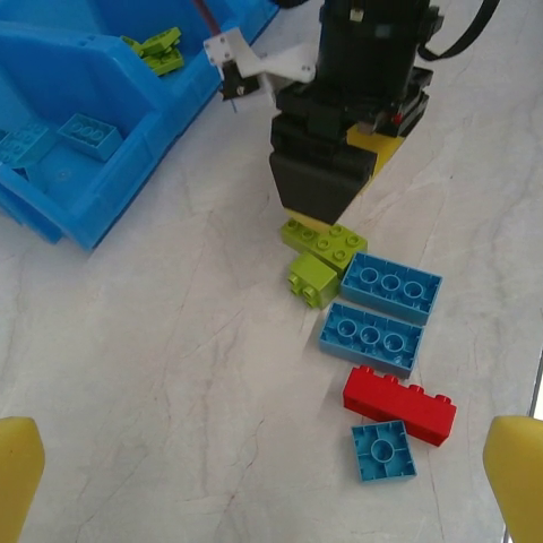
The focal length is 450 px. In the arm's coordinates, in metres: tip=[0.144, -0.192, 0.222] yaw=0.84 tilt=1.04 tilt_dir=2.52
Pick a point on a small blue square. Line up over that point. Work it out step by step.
Small blue square: at (384, 450)
Where the gripper would land: (323, 516)
Gap right in the image: about 0.039 m
Gap up in the image: about 0.033 m
Image right, in the arm's axes = (cos(yaw), sin(yaw)) = (cos(0.84), sin(0.84)) = (0.667, 0.745)
Image up, in the arm's axes = (-sin(yaw), cos(yaw)) = (-0.745, 0.667)
Move = gap right * image right + gap up * image up = 0.039 * (0.667, 0.745) + 0.033 * (-0.745, 0.667) = (0.001, 0.051) m
Goal = tip + move = (0.144, -0.192) + (0.001, 0.051) = (0.145, -0.141) m
Length of the move = sqrt(0.001^2 + 0.051^2) = 0.051 m
Lined up before moving (within 0.02 m)? 0.051 >= 0.02, so no
